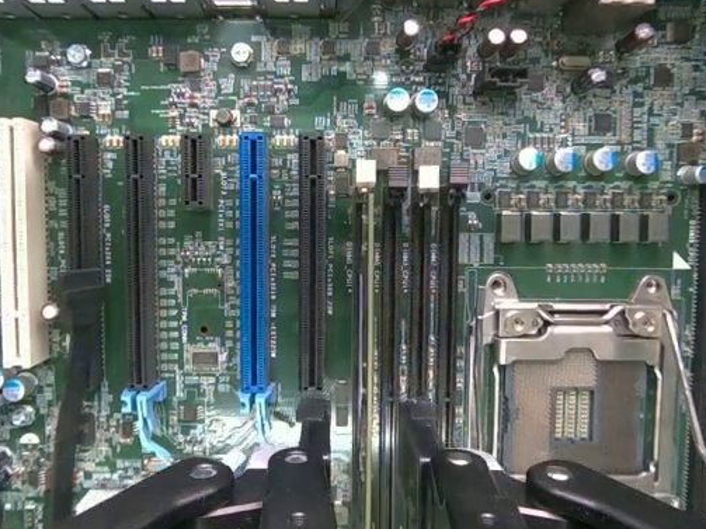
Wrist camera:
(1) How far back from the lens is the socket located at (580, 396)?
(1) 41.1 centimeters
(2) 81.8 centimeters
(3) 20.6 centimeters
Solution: 3
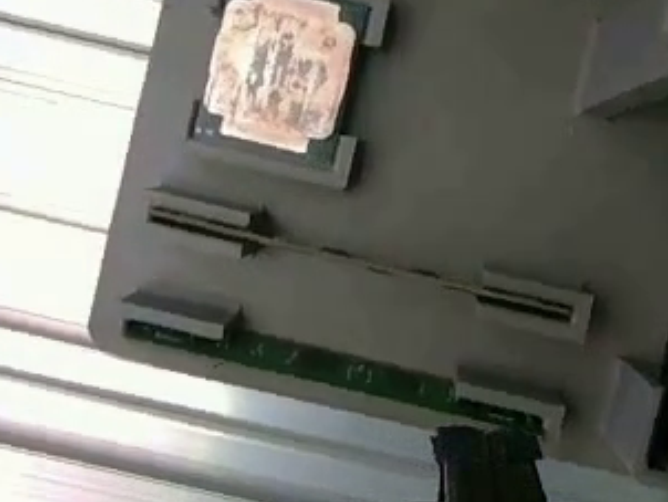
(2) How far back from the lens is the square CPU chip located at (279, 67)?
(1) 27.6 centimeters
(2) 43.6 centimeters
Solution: 1
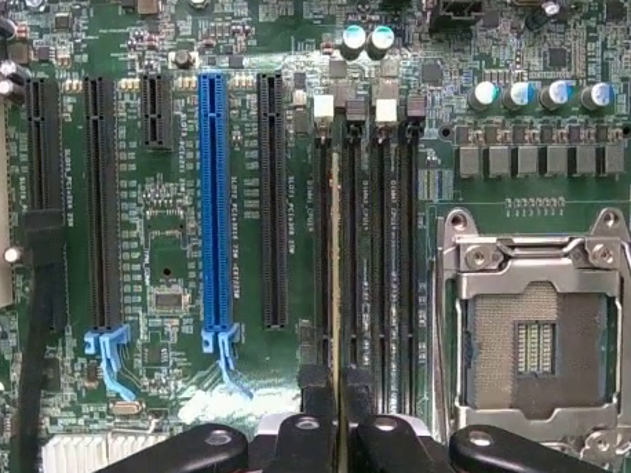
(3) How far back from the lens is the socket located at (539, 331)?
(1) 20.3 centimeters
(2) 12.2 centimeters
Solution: 1
